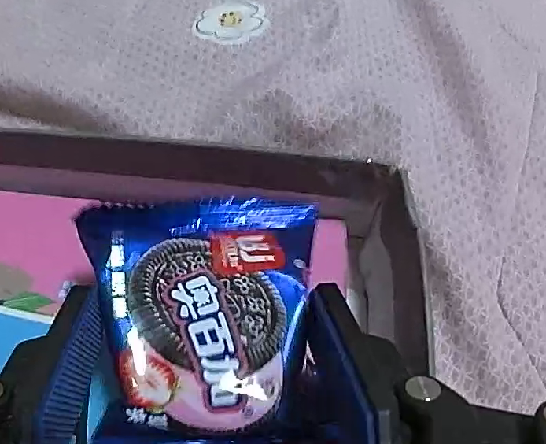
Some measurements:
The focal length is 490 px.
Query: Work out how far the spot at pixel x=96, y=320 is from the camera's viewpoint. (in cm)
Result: 10.4 centimeters
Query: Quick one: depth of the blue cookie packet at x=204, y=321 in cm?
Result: 10.7 centimeters
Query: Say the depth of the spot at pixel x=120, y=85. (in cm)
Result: 19.3 centimeters
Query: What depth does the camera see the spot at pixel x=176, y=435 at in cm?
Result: 10.4 centimeters
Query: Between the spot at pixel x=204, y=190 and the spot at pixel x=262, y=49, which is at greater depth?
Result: the spot at pixel x=262, y=49
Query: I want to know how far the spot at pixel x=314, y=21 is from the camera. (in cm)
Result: 22.0 centimeters
